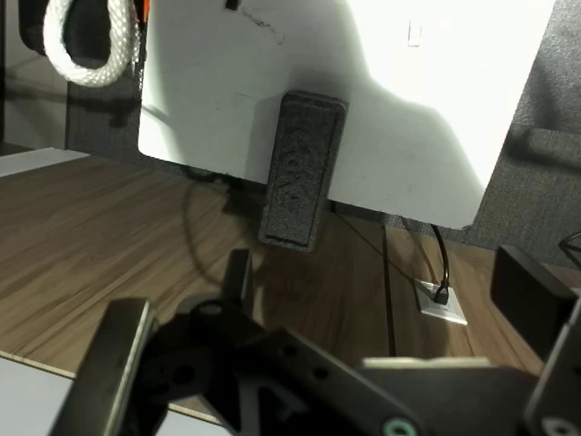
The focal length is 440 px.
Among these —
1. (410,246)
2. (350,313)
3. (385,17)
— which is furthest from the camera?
(410,246)

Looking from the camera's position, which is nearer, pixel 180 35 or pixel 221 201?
pixel 180 35

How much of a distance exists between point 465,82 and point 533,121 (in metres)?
0.095

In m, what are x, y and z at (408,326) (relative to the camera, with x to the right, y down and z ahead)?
(0.195, 0.180, 0.731)

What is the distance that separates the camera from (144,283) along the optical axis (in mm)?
680

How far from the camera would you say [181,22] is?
1.200 feet

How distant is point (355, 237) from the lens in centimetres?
108.5

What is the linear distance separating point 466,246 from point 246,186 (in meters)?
0.638

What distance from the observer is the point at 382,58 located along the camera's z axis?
1.113 ft

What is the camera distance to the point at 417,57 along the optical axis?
0.334 m

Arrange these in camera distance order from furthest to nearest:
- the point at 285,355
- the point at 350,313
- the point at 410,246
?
the point at 410,246
the point at 350,313
the point at 285,355

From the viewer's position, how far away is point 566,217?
118.4 centimetres

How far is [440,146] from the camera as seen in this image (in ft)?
1.140

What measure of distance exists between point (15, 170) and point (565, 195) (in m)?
1.372

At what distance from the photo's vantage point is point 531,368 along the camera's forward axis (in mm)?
695

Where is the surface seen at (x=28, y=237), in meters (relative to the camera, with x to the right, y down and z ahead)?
(-0.430, 0.032, 0.733)

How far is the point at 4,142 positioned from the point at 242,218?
0.770 m

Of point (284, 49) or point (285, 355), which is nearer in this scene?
point (285, 355)

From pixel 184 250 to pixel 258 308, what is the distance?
0.695 ft

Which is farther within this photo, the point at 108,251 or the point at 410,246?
the point at 410,246

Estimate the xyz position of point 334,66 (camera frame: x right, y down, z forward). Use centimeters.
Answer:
(3.4, -11.9, 34.9)

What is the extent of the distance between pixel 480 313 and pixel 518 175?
1.677ft

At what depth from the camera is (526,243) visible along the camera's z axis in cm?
121.9
